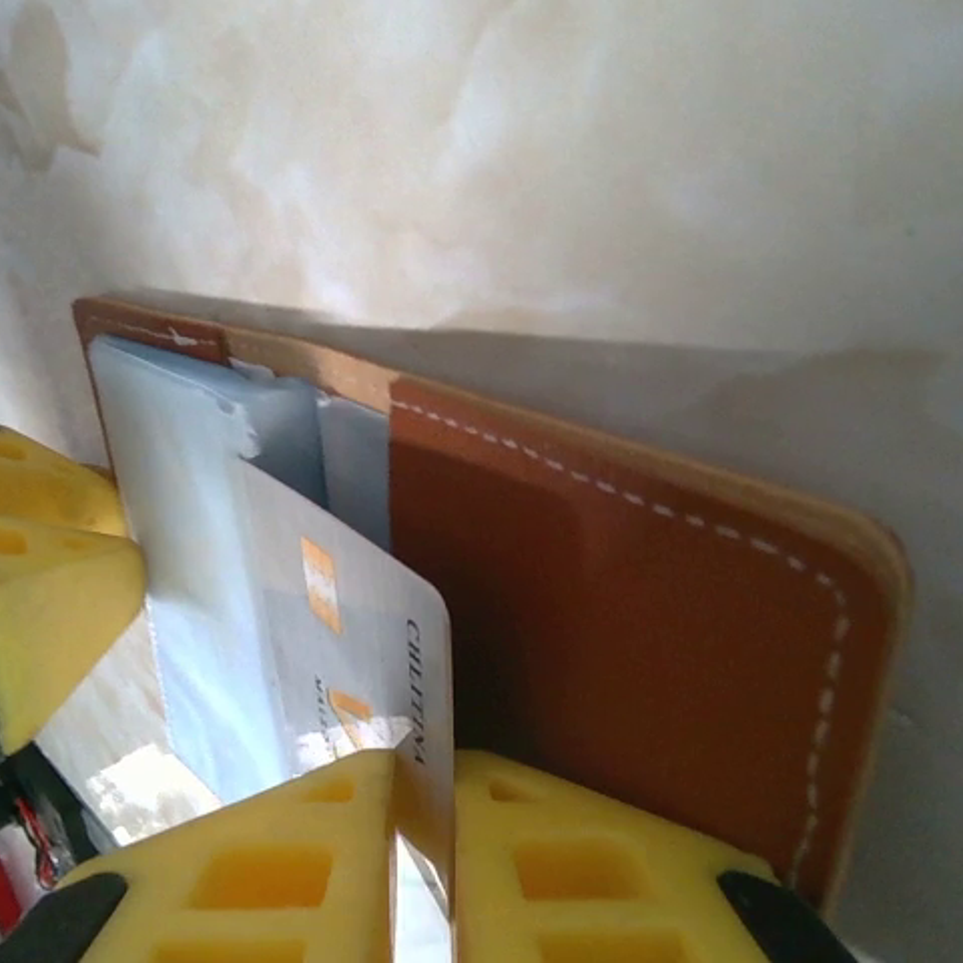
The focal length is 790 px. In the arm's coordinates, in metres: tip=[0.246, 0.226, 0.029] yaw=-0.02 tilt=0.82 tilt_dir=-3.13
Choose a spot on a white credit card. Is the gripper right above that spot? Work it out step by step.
White credit card: at (362, 657)
Going straight down, the gripper lands at: (485, 743)
Gap right in the picture ≈ -0.013 m
Gap up in the picture ≈ 0.012 m
Picture right, in the arm's axes = (cos(yaw), sin(yaw)) = (cos(-0.02), sin(-0.02)) = (1.000, -0.020)
Picture up, in the arm's axes = (-sin(yaw), cos(yaw)) = (0.020, 1.000)
Move = gap right × picture right + gap up × picture up = -0.013 × (1.000, -0.020) + 0.012 × (0.020, 1.000) = (-0.013, 0.012) m
Target = tip + move = (0.246, 0.226) + (-0.013, 0.012) = (0.233, 0.238) m
Distance to move = √((-0.013)² + 0.012²) = 0.018 m
Lined up (within 0.02 m)? 0.018 < 0.02, so yes
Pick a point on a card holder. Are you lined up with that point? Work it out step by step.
Card holder: at (677, 626)
Going straight down, the gripper lands at: (485, 743)
Gap right in the picture ≈ 0.021 m
Gap up in the picture ≈ 0.029 m
Picture right, in the arm's axes = (cos(yaw), sin(yaw)) = (cos(-0.02), sin(-0.02)) = (1.000, -0.020)
Picture up, in the arm's axes = (-sin(yaw), cos(yaw)) = (0.020, 1.000)
Move = gap right × picture right + gap up × picture up = 0.021 × (1.000, -0.020) + 0.029 × (0.020, 1.000) = (0.022, 0.029) m
Target = tip + move = (0.246, 0.226) + (0.022, 0.029) = (0.268, 0.255) m
Distance to move = √(0.022² + 0.029²) = 0.036 m
Lined up (within 0.02 m)? 0.036 ≥ 0.02, so no
